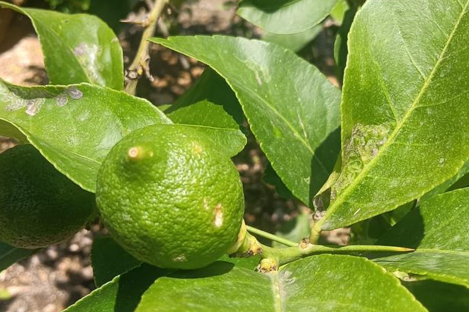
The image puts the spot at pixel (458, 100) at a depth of 233 mm.
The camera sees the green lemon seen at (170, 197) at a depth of 211 mm.
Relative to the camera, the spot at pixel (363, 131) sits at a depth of 252 mm.
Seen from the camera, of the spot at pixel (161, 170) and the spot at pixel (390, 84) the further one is the spot at pixel (390, 84).
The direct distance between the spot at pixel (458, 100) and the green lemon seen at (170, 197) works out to 93 mm.
